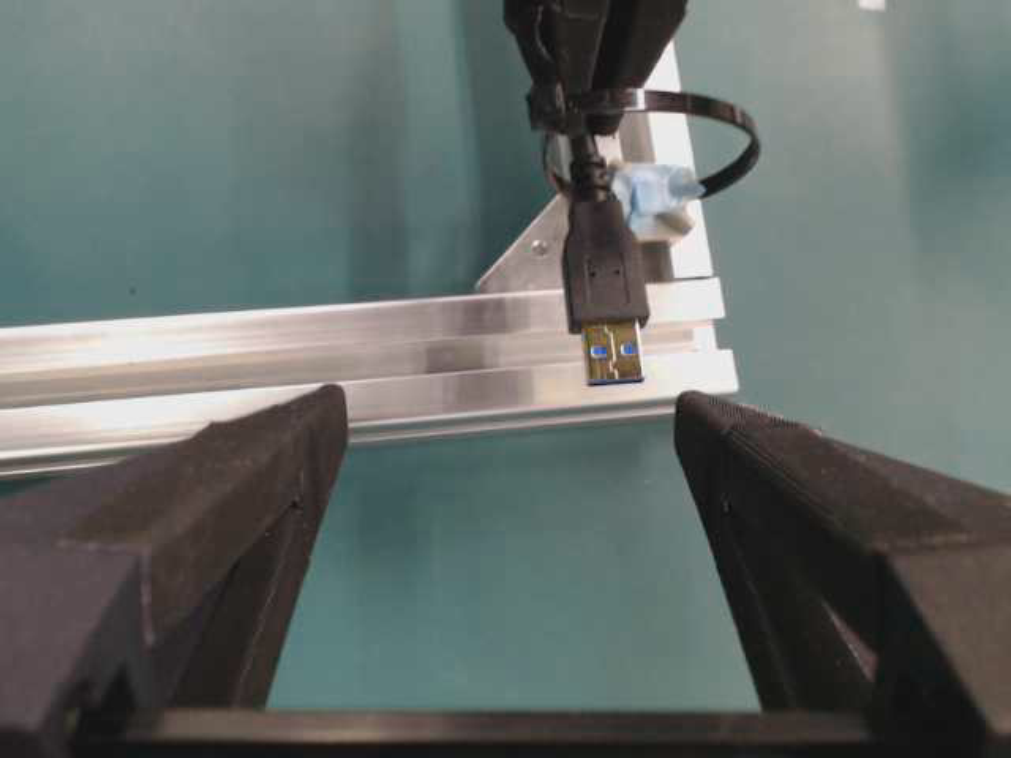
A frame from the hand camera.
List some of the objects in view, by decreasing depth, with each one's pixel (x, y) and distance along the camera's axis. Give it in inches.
1. light blue plastic piece: [645, 191], 9.6 in
2. black USB connector: [602, 270], 8.1 in
3. black cable tie: [613, 101], 7.5 in

